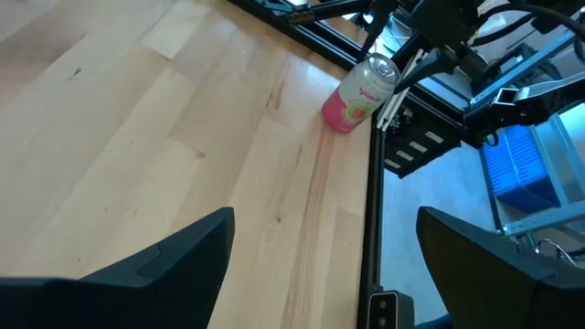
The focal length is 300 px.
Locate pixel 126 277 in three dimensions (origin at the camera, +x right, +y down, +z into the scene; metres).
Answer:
(-0.034, 0.022, 0.058)

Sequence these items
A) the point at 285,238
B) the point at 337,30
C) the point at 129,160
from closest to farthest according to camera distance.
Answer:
the point at 129,160 < the point at 285,238 < the point at 337,30

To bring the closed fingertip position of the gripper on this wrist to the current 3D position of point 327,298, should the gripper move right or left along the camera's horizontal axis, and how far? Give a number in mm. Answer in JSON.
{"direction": "right", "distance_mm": 28}

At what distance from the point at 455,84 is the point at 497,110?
106.50 inches

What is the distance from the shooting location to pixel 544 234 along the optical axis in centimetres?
194.4

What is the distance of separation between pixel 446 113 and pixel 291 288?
20.81 inches

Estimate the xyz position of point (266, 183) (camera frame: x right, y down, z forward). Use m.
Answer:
(-0.037, 0.020, 0.379)

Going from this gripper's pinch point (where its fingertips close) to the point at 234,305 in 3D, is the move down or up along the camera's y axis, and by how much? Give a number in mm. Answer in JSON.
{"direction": "down", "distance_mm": 120}

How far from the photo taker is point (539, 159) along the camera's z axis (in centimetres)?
205.3

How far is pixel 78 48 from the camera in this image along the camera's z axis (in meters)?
0.35

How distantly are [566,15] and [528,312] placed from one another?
14.50 inches

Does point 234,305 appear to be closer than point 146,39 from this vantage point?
Yes

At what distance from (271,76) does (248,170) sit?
0.18 meters

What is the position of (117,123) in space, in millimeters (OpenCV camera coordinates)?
(-197, -49, 326)

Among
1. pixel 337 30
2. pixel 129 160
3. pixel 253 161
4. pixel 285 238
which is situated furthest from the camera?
pixel 337 30

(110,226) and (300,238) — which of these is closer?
(110,226)

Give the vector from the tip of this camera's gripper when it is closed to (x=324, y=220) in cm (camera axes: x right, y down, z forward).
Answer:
(2.8, 5.1, 28.4)

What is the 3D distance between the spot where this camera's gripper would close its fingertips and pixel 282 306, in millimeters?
246

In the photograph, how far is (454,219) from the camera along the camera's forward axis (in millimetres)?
91

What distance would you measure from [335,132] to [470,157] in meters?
2.29

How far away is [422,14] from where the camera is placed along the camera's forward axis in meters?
0.35

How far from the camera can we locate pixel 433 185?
1.94 metres

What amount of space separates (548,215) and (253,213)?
2045 millimetres

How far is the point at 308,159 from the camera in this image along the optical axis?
430mm

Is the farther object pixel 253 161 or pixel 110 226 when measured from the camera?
pixel 253 161

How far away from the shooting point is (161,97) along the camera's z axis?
366mm

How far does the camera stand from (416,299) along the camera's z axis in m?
1.44
